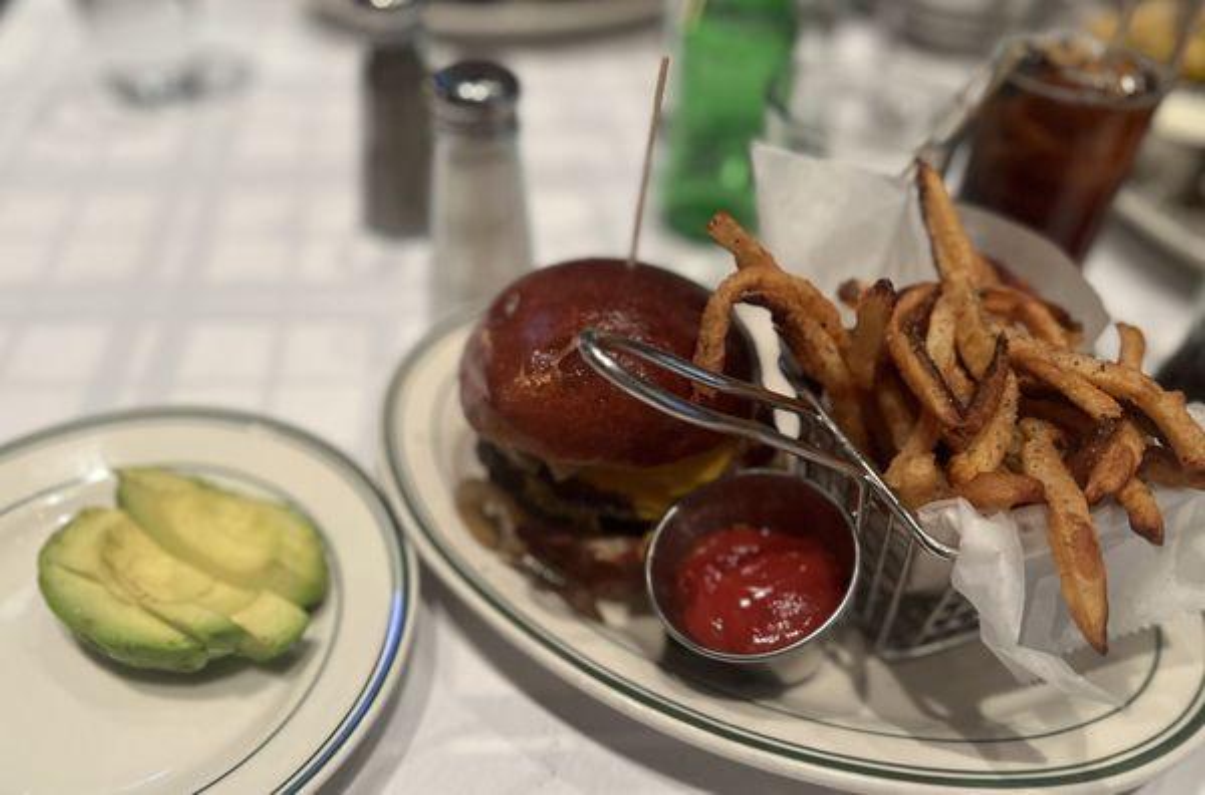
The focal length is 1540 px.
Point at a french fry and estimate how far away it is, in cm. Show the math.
Location: (1069, 533)
Edge pixels: (1031, 418), (1103, 653)
Size in the image = sqrt((1103 - 1031)**2 + (653 - 418)**2) = 246 px
Physical size ~ 7.0 cm
Distance = focal length * physical size / size in the image = 1540 * 7.0 / 246 = 43.8 cm
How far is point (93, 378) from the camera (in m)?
0.628
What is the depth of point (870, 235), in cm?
55.8
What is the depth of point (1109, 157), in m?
0.632
